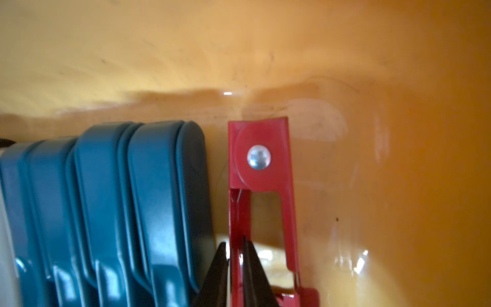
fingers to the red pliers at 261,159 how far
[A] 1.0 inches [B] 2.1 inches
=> [B] 2.1 inches
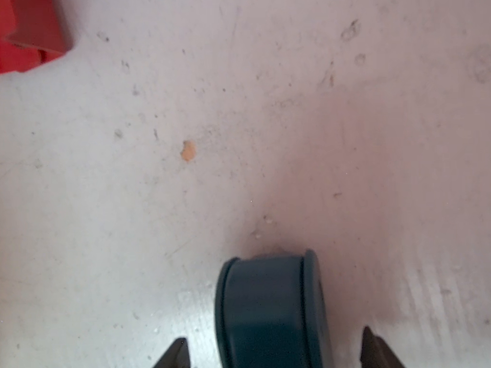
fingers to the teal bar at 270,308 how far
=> 0.9 inches
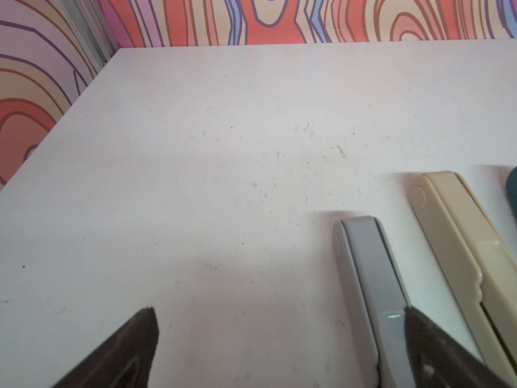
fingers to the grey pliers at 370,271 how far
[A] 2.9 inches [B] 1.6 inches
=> [A] 2.9 inches
